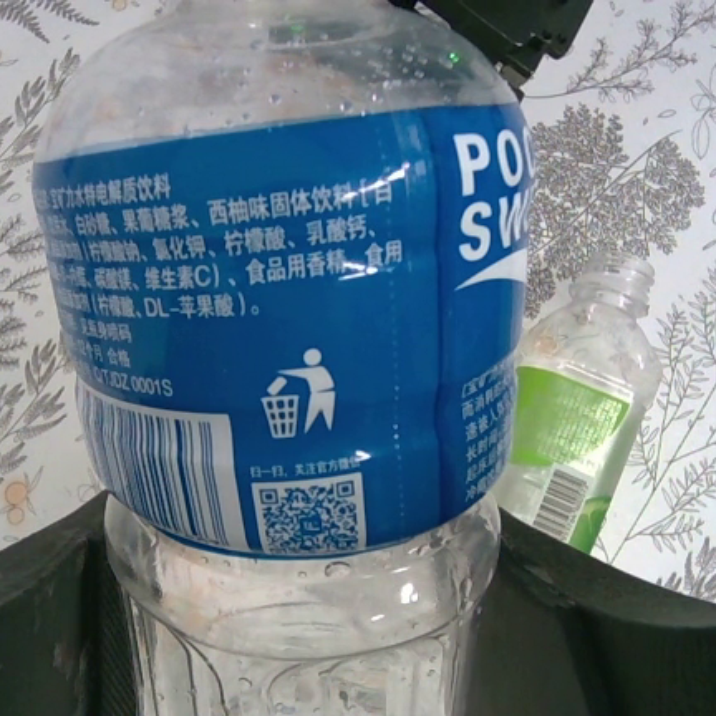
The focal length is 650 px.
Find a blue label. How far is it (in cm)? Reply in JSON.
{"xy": [289, 299], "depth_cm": 6.3}
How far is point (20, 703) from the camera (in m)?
0.073
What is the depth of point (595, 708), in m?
0.061
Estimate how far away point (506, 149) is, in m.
0.069
